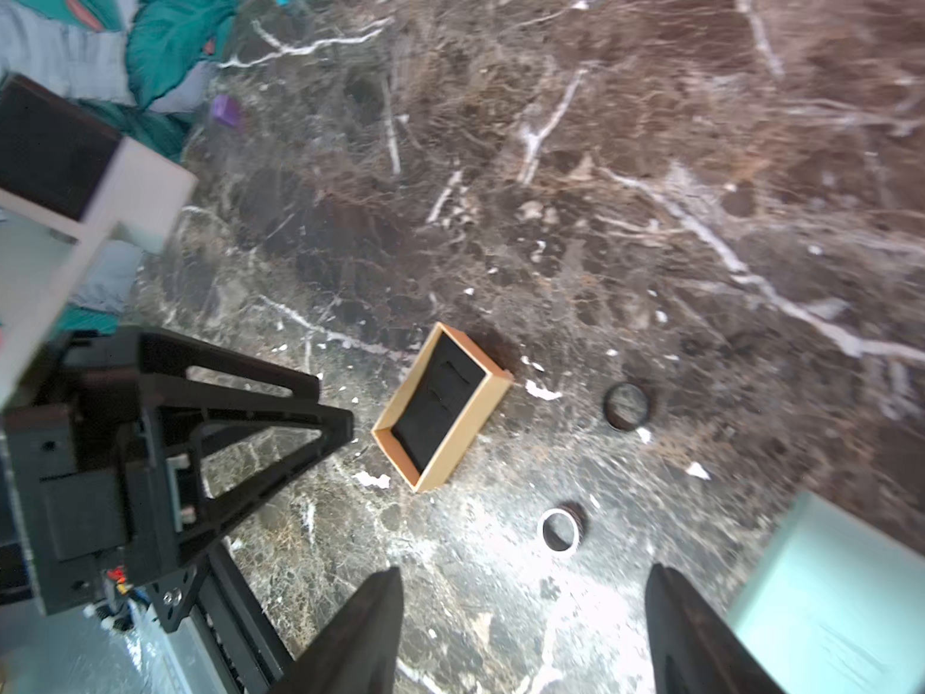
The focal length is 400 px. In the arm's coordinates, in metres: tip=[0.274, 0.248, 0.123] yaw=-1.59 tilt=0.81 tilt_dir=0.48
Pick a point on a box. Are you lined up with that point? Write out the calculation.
Box: at (457, 383)
Going straight down, the gripper lands at: (622, 529)
Offset right in the picture ≈ -0.084 m
Offset up in the picture ≈ 0.069 m
Picture right, in the arm's axes = (cos(yaw), sin(yaw)) = (cos(-1.59), sin(-1.59)) = (-0.019, -1.000)
Picture up, in the arm's axes = (-sin(yaw), cos(yaw)) = (1.000, -0.019)
Move = offset right × picture right + offset up × picture up = -0.084 × (-0.019, -1.000) + 0.069 × (1.000, -0.019) = (0.071, 0.083) m
Target = tip + move = (0.274, 0.248) + (0.071, 0.083) = (0.345, 0.331) m
Distance to move = √(0.071² + 0.083²) = 0.109 m
Lined up (within 0.02 m)? 0.109 ≥ 0.02, so no
